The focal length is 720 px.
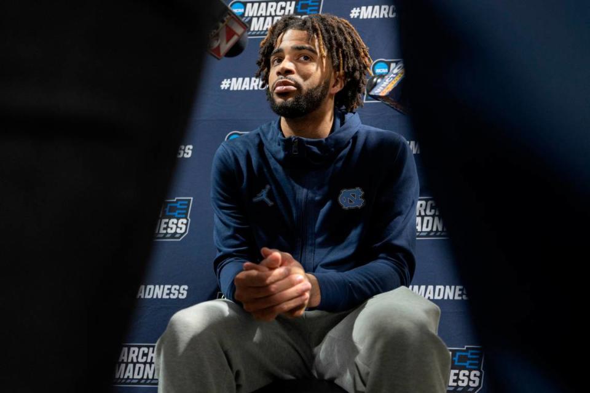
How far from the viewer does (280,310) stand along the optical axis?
4.32 feet

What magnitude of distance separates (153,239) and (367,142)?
32.0 inches

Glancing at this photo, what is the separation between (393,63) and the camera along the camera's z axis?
2.17 meters

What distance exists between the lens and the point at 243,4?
2363mm

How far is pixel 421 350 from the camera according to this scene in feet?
4.00

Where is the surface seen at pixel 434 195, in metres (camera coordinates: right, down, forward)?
(0.40, 0.00, 2.05)

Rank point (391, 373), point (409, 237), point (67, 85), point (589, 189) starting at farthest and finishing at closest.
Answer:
1. point (67, 85)
2. point (589, 189)
3. point (409, 237)
4. point (391, 373)

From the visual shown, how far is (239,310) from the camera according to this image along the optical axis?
55.7 inches

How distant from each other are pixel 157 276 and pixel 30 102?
65 centimetres

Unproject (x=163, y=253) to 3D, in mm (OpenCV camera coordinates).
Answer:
(-392, 169, 2143)

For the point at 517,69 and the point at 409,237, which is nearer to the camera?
the point at 409,237

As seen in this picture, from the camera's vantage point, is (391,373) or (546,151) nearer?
(391,373)

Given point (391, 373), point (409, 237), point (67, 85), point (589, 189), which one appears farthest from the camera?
point (67, 85)

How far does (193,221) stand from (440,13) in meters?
0.98

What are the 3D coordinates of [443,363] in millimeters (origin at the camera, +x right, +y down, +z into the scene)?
(260, 293, 1260)

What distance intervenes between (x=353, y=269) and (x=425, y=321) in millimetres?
279

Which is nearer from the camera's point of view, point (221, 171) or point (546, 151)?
point (221, 171)

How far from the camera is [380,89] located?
2133mm

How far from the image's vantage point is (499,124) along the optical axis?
2.05m

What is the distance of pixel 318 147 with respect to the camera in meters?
1.65

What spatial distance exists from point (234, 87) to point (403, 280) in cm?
101

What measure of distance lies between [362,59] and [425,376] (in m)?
0.92

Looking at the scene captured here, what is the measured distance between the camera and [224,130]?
7.31 feet
